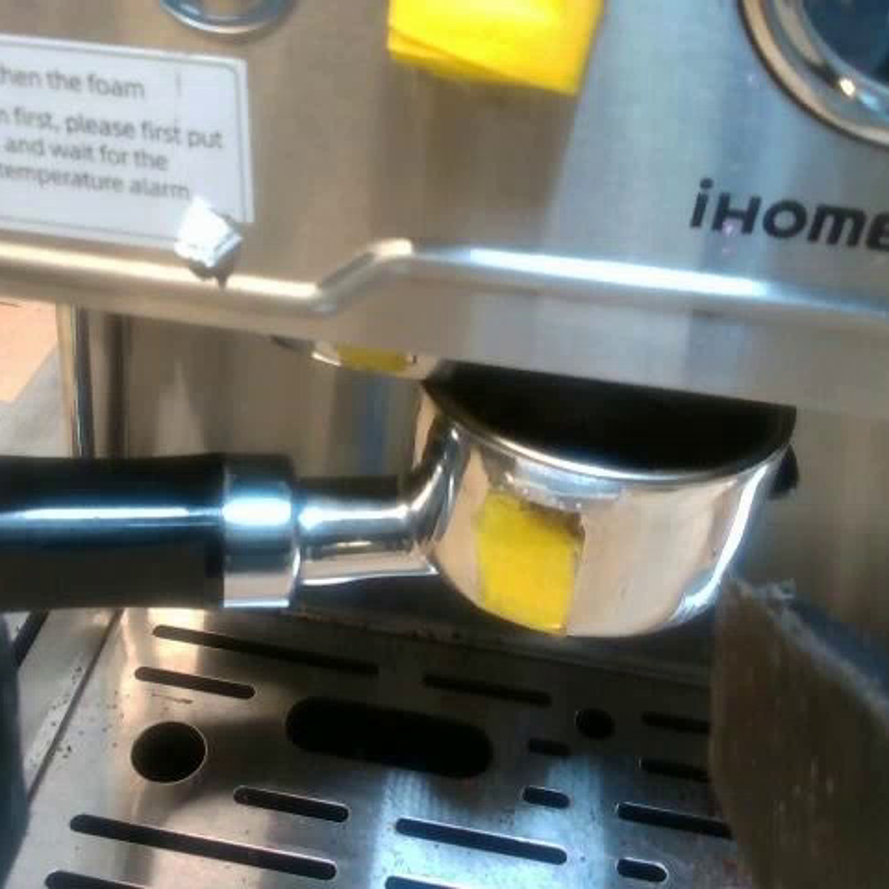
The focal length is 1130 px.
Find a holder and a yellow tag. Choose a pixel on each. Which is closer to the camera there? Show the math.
Holder: at (615, 538), depth ~ 19.6 cm
Yellow tag: at (497, 39), depth ~ 12.2 cm
Comparison: 12.2 < 19.6
Answer: yellow tag
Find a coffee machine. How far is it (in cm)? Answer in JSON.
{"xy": [578, 186], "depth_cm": 13.6}
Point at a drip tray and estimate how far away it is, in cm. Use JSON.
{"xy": [395, 739], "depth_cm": 30.8}
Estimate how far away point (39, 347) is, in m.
0.556
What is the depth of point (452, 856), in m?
0.280
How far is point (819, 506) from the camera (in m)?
0.287
